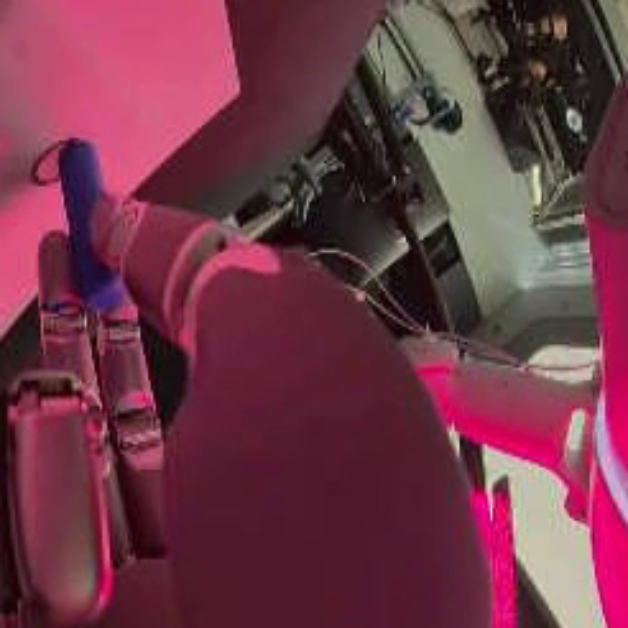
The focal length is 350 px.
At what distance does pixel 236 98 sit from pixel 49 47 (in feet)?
0.506

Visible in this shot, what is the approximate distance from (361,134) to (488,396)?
0.380 metres

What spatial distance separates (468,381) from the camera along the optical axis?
0.473m

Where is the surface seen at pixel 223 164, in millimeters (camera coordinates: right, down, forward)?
(-84, -120, 322)

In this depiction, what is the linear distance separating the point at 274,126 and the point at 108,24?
10.83 inches

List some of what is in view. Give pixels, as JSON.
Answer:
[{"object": "blue peg", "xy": [80, 208]}]

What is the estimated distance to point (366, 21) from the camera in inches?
10.02

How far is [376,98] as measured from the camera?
1.951ft

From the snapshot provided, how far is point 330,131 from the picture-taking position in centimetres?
62.7

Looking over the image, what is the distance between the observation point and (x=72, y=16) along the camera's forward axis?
6.6 cm

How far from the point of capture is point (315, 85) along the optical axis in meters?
0.315

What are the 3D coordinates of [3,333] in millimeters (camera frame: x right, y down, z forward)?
(-247, 8, 198)

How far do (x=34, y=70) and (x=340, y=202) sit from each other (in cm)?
152.8

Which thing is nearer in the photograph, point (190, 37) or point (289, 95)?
point (190, 37)

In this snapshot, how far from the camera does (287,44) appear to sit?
7.69 inches

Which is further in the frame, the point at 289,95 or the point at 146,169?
the point at 289,95

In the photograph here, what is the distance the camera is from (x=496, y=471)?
56.4cm
